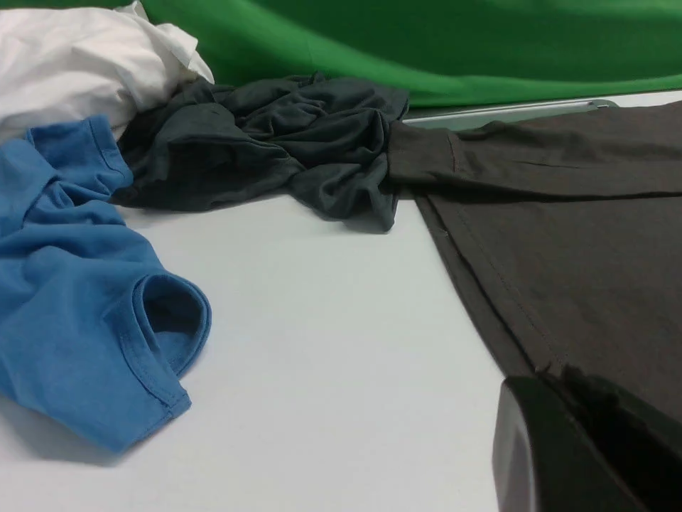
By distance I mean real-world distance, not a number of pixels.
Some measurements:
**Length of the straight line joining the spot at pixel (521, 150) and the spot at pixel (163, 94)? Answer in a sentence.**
The spot at pixel (521, 150) and the spot at pixel (163, 94) sit about 30.7 centimeters from each other.

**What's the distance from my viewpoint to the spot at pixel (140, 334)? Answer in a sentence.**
From the viewpoint of this photo, the spot at pixel (140, 334) is 34.5 centimeters away.

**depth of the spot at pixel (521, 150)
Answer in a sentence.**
In camera coordinates, the spot at pixel (521, 150) has a depth of 55.9 centimeters.

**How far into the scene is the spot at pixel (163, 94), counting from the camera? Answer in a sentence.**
The spot at pixel (163, 94) appears at a camera distance of 53.4 centimeters.

